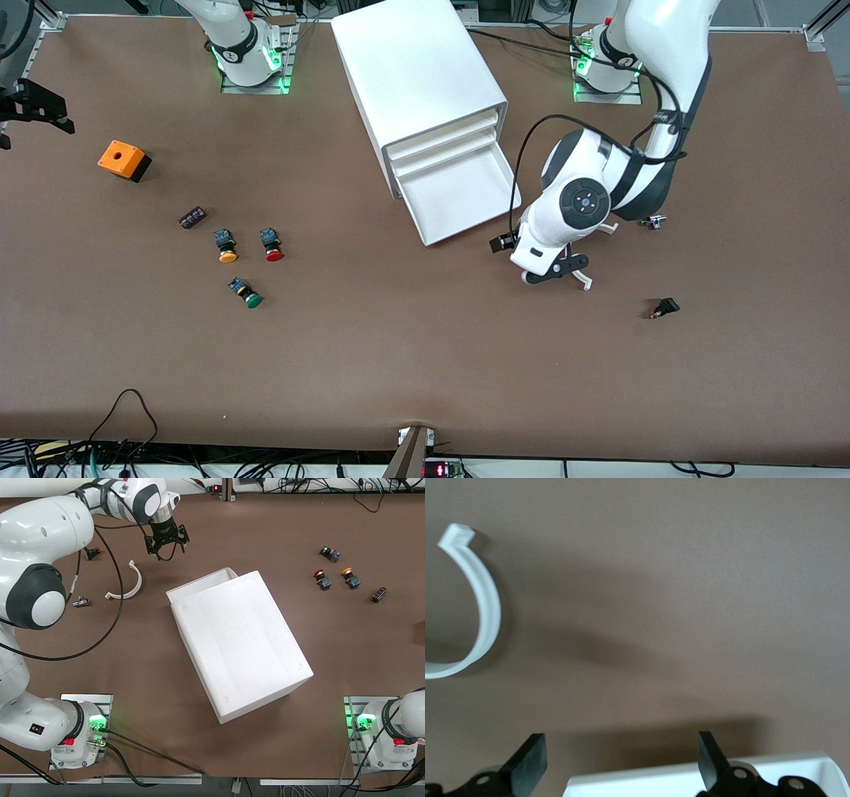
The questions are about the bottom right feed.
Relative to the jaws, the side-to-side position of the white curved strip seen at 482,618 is 0.147 m to the left.
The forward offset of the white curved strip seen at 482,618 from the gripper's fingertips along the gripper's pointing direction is 0.098 m.
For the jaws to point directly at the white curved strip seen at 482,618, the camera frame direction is up.
